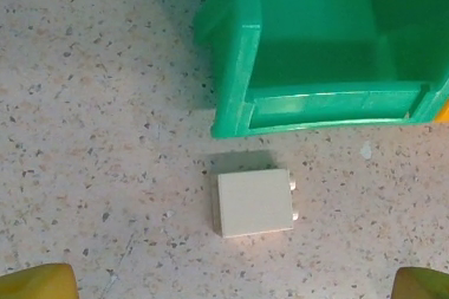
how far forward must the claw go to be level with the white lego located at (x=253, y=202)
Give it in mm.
120
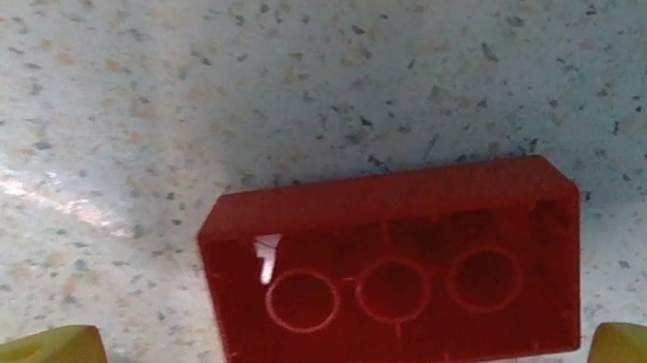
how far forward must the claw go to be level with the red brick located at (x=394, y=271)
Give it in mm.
10
